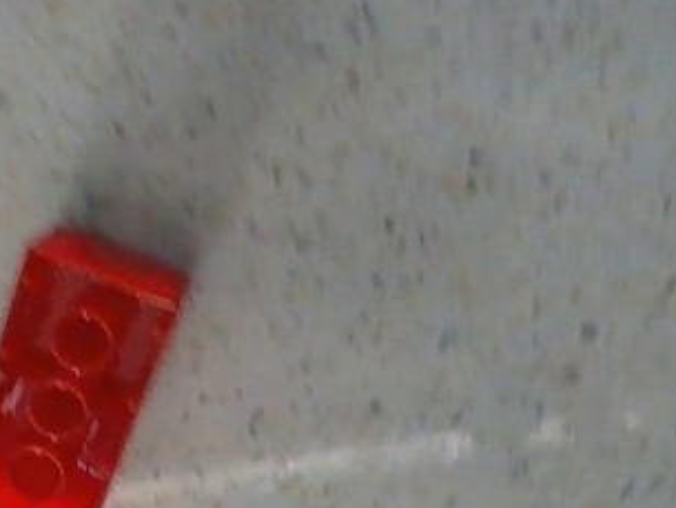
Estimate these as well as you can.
* **the spot at (533, 380) to the long red lego at (65, 395) depth separation:** 2.5 centimetres.
* **measured depth of the spot at (315, 369):** 19.0 centimetres.
* **Euclidean the spot at (315, 369)–the long red lego at (65, 395):** 5.5 centimetres.
* **distance camera to the spot at (222, 222):** 18.2 centimetres.
* **distance from the spot at (502, 398) to the spot at (222, 222):** 7.1 centimetres.
* **the spot at (502, 398) distance to camera:** 19.3 centimetres.
* **proximity winner the spot at (60, 307) vs the spot at (366, 473):** The spot at (60, 307).
